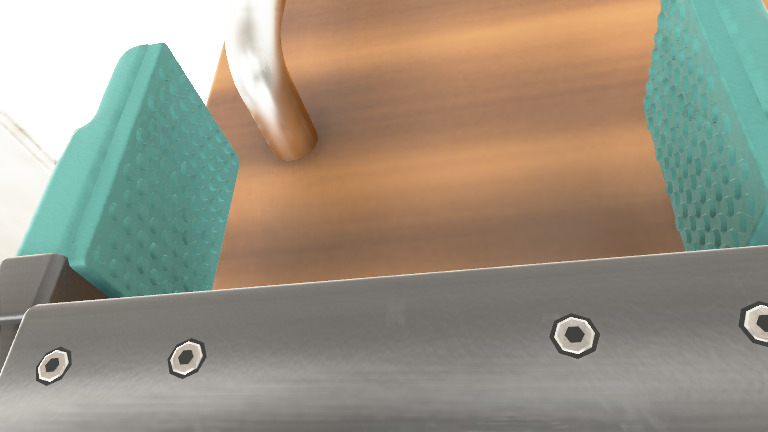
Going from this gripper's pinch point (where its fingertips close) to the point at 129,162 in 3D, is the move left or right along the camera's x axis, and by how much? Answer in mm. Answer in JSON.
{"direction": "left", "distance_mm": 51}

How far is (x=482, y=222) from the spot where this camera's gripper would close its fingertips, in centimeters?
4.1

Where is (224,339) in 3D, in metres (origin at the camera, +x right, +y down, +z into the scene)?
(-0.019, 0.014, 0.071)

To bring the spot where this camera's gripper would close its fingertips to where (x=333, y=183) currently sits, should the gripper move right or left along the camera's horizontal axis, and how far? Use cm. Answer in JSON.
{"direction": "left", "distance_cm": 2.0}

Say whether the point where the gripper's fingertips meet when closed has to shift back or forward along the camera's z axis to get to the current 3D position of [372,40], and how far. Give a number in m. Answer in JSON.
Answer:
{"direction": "forward", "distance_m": 0.069}

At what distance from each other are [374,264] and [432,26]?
0.087 metres

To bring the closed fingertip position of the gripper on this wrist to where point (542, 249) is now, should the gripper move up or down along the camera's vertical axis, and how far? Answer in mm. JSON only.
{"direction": "down", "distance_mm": 37}

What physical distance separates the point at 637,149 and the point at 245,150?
10.8 cm

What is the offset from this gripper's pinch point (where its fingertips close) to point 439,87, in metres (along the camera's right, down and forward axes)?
(0.010, -0.008, 0.049)

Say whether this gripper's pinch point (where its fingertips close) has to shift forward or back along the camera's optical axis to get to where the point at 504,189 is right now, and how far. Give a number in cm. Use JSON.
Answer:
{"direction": "forward", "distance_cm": 2.3}

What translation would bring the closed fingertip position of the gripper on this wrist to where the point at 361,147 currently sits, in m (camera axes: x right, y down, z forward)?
(-0.013, 0.010, 0.043)

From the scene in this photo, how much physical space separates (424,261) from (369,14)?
10.0 cm

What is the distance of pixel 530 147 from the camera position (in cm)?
15.7

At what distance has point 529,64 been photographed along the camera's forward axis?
174 millimetres

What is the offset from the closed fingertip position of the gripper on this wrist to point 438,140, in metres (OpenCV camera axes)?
(0.008, 0.009, 0.038)

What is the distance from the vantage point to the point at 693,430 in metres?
0.054

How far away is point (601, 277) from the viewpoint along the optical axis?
0.065 meters

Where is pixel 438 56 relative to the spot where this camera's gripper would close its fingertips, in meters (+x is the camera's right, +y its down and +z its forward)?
(0.010, -0.019, 0.057)

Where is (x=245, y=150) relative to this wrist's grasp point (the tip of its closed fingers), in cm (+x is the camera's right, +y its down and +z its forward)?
(-4.8, 1.0, 5.3)

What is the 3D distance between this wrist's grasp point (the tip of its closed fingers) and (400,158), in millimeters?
40
